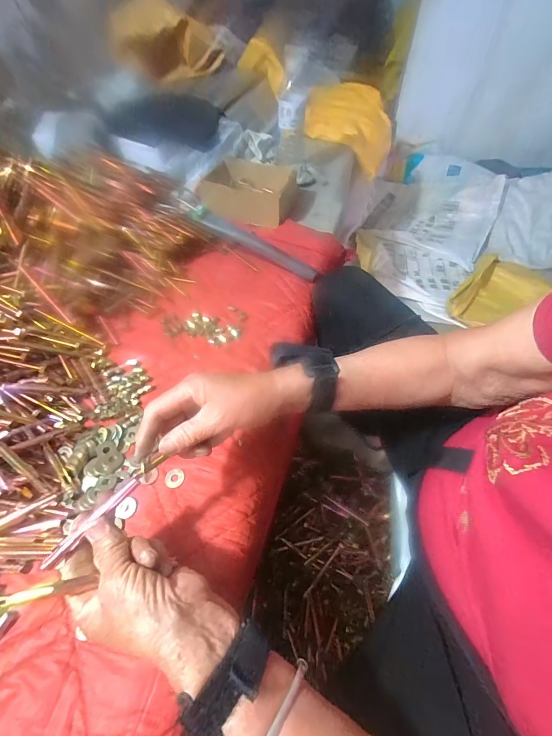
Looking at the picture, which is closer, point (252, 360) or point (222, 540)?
point (222, 540)

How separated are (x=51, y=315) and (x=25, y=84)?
1.021 metres

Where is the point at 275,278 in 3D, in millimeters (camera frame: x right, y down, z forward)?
(-1, -160, 590)

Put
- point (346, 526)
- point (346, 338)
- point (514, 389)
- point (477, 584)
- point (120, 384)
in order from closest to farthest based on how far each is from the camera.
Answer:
point (477, 584) → point (514, 389) → point (120, 384) → point (346, 338) → point (346, 526)

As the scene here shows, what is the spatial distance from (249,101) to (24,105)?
27.87 inches

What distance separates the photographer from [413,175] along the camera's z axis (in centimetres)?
151.6

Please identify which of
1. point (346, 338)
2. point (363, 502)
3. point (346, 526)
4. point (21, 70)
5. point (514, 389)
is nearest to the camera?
point (514, 389)

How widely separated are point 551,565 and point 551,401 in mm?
127

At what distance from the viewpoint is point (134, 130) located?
78.6 centimetres

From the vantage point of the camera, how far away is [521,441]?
0.246 m

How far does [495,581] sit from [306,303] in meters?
0.424

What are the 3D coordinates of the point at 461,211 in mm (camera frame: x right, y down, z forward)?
(782, -659, 1396)

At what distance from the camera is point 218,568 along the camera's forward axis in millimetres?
328

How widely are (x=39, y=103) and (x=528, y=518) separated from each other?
156.2 centimetres

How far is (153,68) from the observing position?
1068mm

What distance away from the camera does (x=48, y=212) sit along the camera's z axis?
547mm

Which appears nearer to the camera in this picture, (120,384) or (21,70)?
(120,384)

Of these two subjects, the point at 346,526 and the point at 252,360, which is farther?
the point at 346,526

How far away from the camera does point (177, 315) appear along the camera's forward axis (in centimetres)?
54.2

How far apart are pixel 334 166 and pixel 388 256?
378 millimetres

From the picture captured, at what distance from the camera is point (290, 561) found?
0.614m

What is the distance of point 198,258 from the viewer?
2.090 ft

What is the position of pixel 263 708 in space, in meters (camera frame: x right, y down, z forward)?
(-0.008, 0.212, 0.206)
